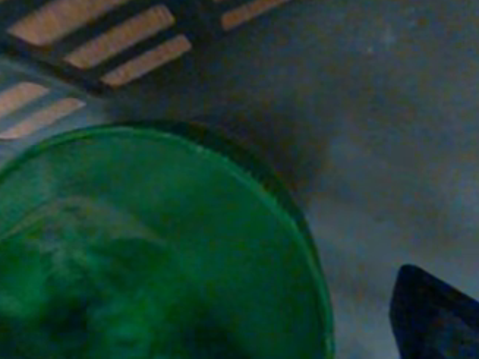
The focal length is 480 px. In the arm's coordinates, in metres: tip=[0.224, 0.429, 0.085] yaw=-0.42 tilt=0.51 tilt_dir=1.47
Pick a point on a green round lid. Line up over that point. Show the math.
Green round lid: pixel (129, 280)
Going straight down, the gripper lands at: (177, 296)
Error right in the picture ~ -0.005 m
Error up in the picture ~ 0.008 m
Picture right, in the arm's axes = (cos(yaw), sin(yaw)) = (cos(-0.42), sin(-0.42)) = (0.913, -0.408)
Picture up, in the arm's axes = (-sin(yaw), cos(yaw)) = (0.408, 0.913)
Move = error right * picture right + error up * picture up = -0.005 * (0.913, -0.408) + 0.008 * (0.408, 0.913) = (-0.001, 0.009) m
Target = tip + move = (0.224, 0.429) + (-0.001, 0.009) = (0.223, 0.438) m
Distance to move = sqrt((-0.001)**2 + 0.009**2) = 0.009 m
Lined up already (within 0.02 m)? 0.009 < 0.02, so yes
